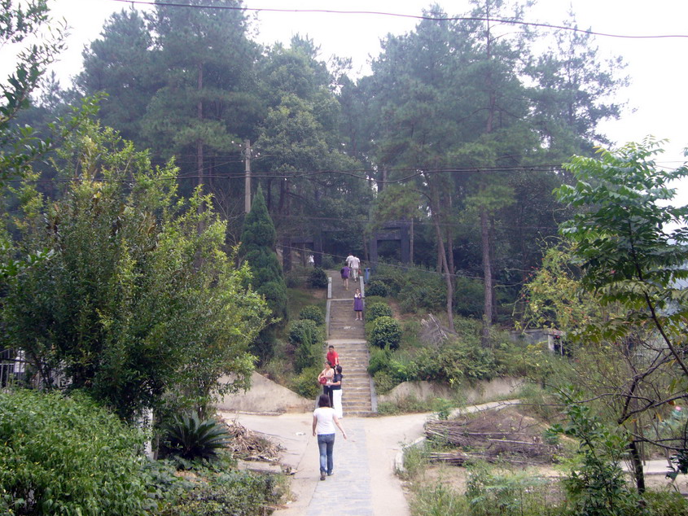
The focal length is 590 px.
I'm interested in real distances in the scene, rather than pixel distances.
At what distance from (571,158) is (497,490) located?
4093 mm

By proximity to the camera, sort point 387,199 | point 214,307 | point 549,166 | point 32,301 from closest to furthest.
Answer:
point 32,301 < point 214,307 < point 549,166 < point 387,199

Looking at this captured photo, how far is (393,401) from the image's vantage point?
758 inches

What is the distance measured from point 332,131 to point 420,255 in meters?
9.99

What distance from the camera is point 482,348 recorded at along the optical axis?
843 inches

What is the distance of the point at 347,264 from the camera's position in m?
31.7

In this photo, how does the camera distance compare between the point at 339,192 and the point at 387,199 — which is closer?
the point at 387,199

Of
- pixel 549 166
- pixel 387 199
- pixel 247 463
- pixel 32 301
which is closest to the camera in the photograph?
pixel 32 301

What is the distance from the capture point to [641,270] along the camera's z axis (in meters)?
5.26

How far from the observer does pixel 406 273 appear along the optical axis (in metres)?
31.8

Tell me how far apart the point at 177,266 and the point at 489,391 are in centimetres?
1415

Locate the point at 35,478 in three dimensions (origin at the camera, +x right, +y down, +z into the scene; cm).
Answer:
(-216, 154, 403)

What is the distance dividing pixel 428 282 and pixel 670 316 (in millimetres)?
25080

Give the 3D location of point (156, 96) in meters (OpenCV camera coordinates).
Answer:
(-8.79, -7.58, 27.44)

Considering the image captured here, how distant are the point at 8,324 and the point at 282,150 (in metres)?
22.3

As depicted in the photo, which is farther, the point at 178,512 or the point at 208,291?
the point at 208,291

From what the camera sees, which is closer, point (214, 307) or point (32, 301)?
point (32, 301)

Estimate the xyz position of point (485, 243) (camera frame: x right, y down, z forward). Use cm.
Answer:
(598, -60, 2510)

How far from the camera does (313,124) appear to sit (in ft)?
100

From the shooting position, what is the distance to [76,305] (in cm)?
764

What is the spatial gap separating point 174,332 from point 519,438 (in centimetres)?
778

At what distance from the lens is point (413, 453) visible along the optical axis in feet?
37.7

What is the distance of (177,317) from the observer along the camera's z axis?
8015mm
